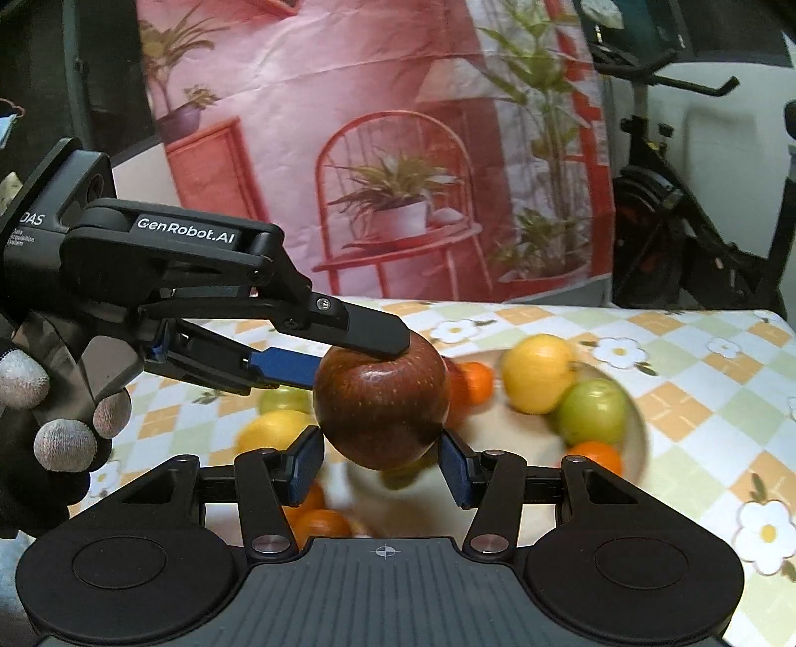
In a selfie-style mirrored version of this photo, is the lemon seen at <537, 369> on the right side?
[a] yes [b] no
[b] no

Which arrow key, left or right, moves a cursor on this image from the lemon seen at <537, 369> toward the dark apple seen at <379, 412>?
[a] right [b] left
[b] left

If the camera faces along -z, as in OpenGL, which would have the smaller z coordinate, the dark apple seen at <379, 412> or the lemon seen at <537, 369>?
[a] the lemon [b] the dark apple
[a] the lemon

